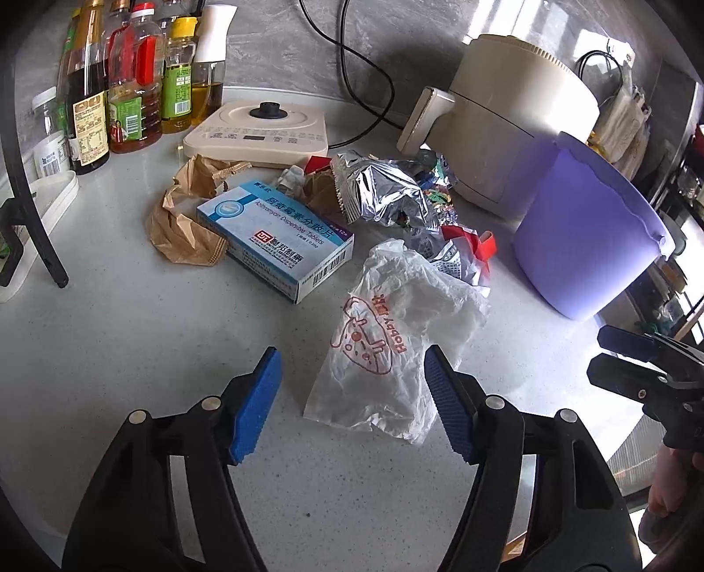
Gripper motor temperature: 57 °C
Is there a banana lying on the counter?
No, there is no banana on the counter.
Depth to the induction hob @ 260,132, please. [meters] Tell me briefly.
I'd estimate 0.274 m.
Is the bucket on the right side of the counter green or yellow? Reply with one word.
Purple
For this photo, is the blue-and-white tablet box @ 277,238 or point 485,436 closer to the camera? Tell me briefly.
Point 485,436 is closer to the camera.
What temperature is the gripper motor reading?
57 °C
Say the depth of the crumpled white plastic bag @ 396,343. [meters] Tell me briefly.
0.135 m from the camera.
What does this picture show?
A gripper with two blue-padded fingers faces a pale counter holding crumpled wrappers, a medicine box, bottles, a cream appliance and a bucket.
